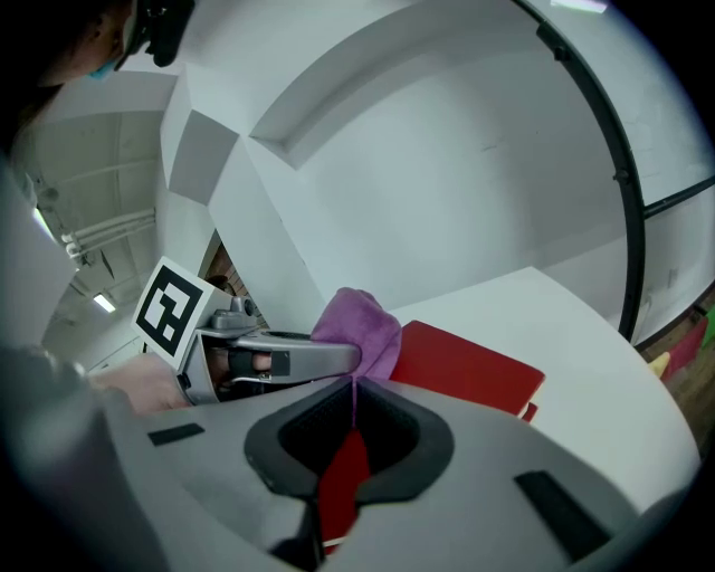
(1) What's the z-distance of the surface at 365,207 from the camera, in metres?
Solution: That's 0.507 metres.
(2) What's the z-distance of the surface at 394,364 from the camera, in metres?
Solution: That's 0.153 metres.
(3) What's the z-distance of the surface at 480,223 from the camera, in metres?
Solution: That's 0.397 metres.
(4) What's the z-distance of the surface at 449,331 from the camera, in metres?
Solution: That's 0.245 metres.
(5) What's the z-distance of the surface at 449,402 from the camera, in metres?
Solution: That's 0.068 metres.
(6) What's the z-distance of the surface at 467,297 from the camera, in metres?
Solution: That's 0.294 metres.
